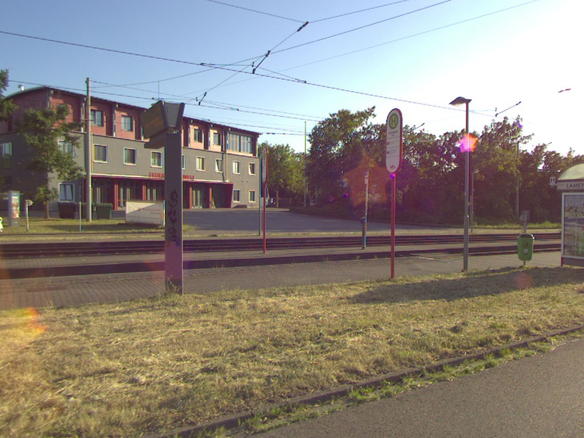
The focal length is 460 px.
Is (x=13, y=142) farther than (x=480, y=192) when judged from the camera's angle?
No

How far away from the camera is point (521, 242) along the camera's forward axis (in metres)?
13.0

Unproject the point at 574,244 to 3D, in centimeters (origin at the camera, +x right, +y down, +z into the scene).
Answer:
(828, 71, 1334)

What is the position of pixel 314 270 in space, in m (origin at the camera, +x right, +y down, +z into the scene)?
(0.54, 1.22, 11.32)

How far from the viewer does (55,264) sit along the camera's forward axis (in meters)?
11.7

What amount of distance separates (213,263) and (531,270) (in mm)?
8662

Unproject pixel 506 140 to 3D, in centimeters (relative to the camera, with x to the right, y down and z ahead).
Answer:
(3001, -1061, 6357)

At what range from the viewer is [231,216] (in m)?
46.2

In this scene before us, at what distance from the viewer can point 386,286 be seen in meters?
8.92

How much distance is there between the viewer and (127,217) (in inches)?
1395

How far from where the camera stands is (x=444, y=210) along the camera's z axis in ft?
180

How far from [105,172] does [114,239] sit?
34946 mm

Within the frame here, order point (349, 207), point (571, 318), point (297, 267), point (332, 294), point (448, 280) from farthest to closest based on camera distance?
1. point (349, 207)
2. point (297, 267)
3. point (448, 280)
4. point (332, 294)
5. point (571, 318)

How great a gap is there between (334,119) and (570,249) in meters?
52.1

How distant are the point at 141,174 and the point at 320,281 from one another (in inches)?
1945

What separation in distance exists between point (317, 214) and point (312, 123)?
40.6 ft

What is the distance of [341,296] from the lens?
8.08 m

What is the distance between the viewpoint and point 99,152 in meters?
51.0

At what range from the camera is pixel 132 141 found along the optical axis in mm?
54418

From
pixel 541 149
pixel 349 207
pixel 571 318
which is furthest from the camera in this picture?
pixel 541 149

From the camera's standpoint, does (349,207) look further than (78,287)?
Yes

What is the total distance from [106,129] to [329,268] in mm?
47283

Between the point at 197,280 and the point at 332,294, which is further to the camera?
the point at 197,280
